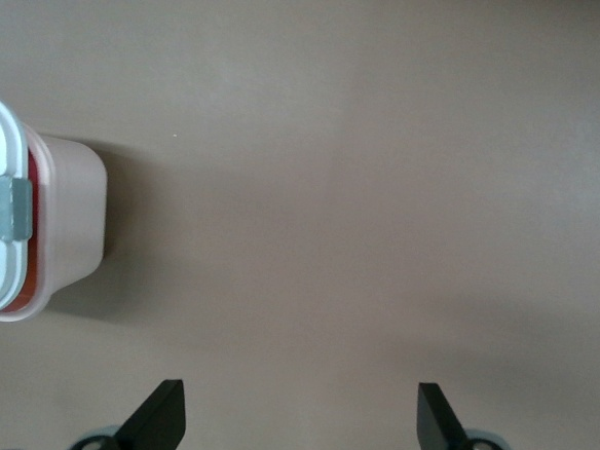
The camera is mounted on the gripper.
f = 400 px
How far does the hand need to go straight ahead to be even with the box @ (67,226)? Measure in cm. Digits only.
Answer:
30.5
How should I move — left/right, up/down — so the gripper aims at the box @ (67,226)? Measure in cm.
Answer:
left 29.3, up 5.0
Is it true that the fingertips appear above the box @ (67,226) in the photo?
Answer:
no
